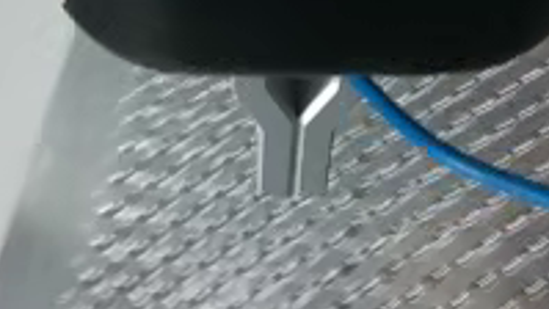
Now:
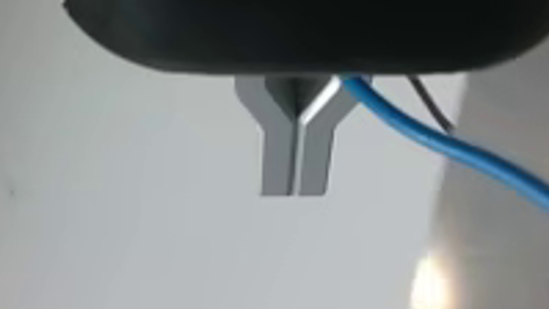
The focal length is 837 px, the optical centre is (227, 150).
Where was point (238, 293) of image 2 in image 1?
out of view
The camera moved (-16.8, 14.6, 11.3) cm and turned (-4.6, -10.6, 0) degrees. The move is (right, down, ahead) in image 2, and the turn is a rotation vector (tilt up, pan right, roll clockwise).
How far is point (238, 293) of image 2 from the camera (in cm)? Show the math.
In image 1: out of view, so can't triangulate
Depth by eye ≈ 113.6 cm
